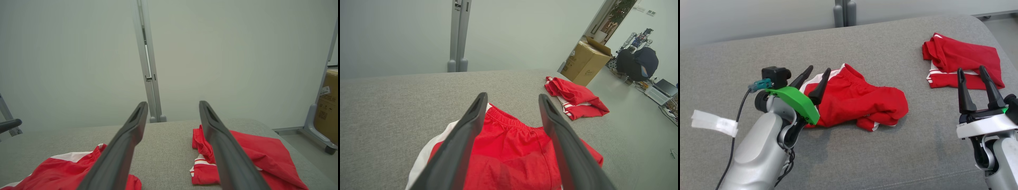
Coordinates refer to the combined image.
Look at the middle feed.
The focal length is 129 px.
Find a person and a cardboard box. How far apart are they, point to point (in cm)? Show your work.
Person: at (637, 65), depth ≈ 173.6 cm
Cardboard box: at (585, 65), depth ≈ 97.9 cm
Offset across the image ≈ 122.6 cm
Depth offset = 173.6 − 97.9 = 75.7 cm
Total distance = √(offset across the image² + depth offset²) = √(122.6² + 75.7²) = 144.1 cm
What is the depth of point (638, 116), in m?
1.284
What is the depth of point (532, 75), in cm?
45.0
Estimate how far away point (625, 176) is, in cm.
27.0
